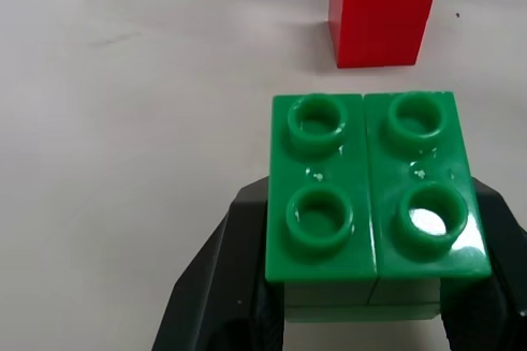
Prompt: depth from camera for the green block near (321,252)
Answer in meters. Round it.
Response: about 0.06m

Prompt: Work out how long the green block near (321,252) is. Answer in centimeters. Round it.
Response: about 4cm

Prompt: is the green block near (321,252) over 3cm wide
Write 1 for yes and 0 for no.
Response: 0

